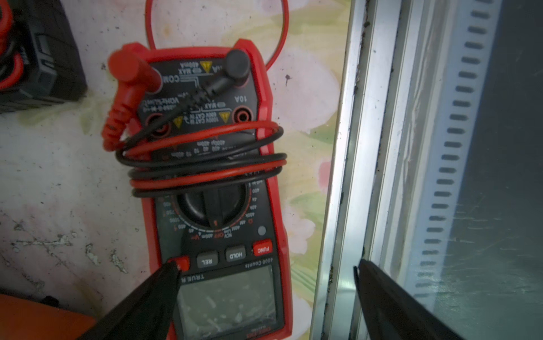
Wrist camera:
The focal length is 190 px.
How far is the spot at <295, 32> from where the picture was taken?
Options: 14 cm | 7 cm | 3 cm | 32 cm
14 cm
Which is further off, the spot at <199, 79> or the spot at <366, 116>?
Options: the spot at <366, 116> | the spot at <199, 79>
the spot at <366, 116>
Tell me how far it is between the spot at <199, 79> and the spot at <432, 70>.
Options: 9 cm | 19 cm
19 cm
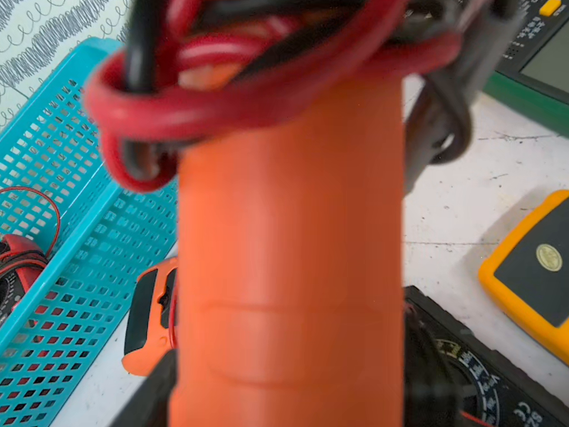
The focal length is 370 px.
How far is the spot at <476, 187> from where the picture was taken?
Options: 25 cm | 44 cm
25 cm
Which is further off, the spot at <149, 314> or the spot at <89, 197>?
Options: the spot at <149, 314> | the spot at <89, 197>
the spot at <89, 197>
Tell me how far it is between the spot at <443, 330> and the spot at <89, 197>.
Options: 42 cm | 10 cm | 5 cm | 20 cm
42 cm
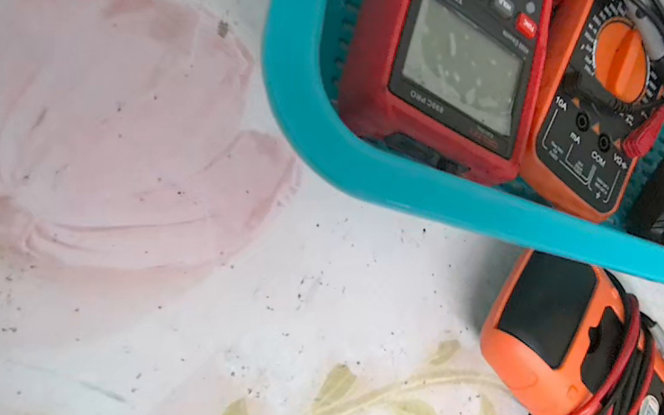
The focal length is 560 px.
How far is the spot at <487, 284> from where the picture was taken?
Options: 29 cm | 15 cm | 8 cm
29 cm
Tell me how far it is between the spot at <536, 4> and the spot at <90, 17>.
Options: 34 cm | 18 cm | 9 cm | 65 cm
18 cm
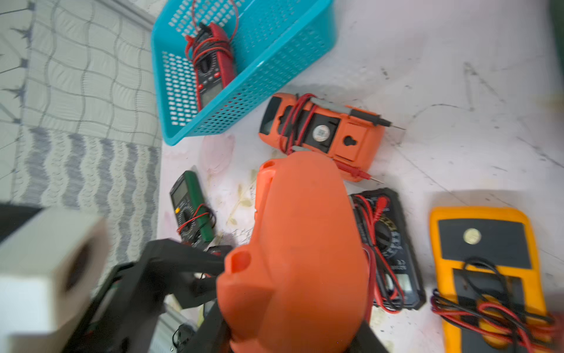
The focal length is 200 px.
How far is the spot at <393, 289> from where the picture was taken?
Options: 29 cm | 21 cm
21 cm
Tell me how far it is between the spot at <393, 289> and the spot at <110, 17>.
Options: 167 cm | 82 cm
82 cm
